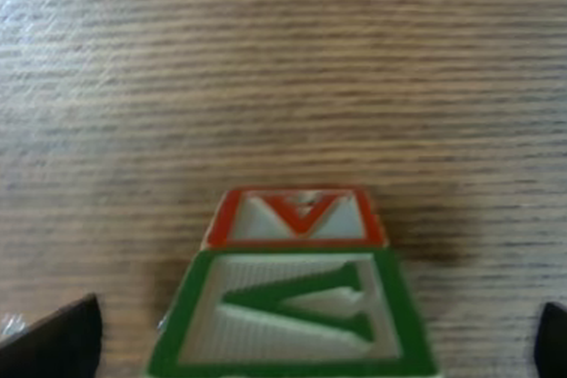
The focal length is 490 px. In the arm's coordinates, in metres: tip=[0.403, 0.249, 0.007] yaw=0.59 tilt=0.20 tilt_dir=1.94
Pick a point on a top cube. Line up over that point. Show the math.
Top cube: pixel (314, 216)
Where the gripper would land: (313, 280)
Error right in the image: about -0.001 m
Error up in the image: about 0.022 m
Image right, in the arm's axes = (cos(yaw), sin(yaw)) = (cos(0.59), sin(0.59)) = (0.831, 0.556)
Image up, in the arm's axes = (-sin(yaw), cos(yaw)) = (-0.556, 0.831)
Move = error right * image right + error up * image up = -0.001 * (0.831, 0.556) + 0.022 * (-0.556, 0.831) = (-0.013, 0.018) m
New position = tip + move = (0.403, 0.249) + (-0.013, 0.018) = (0.390, 0.267) m
Length of the move = sqrt((-0.013)^2 + 0.018^2) = 0.022 m
Lined up to begin with (within 0.02 m)? 0.022 >= 0.02, so no
